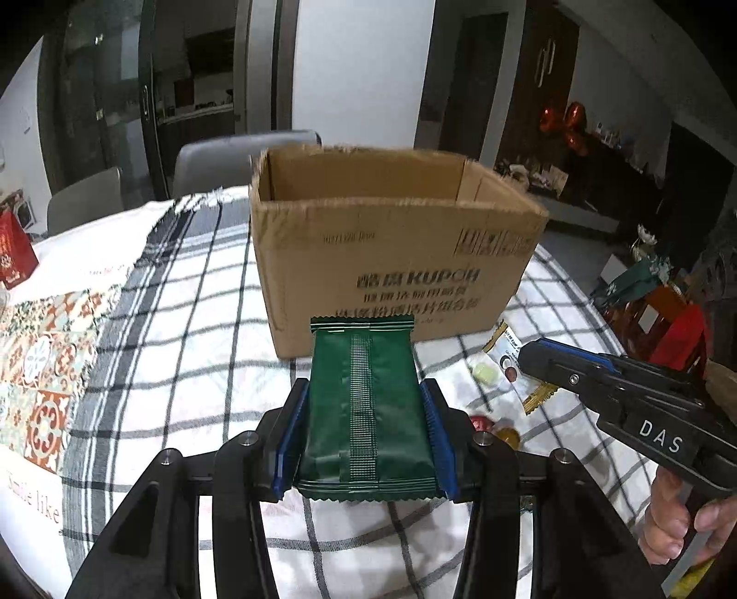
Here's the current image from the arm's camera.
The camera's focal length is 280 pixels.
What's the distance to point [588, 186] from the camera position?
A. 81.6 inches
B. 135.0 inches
A

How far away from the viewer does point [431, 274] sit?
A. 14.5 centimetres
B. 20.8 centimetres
B

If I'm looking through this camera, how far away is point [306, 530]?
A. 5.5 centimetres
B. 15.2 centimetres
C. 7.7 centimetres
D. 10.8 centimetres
B

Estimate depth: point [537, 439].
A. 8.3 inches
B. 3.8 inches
A

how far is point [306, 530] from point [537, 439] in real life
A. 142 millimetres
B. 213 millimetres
B

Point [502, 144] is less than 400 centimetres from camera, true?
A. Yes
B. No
A

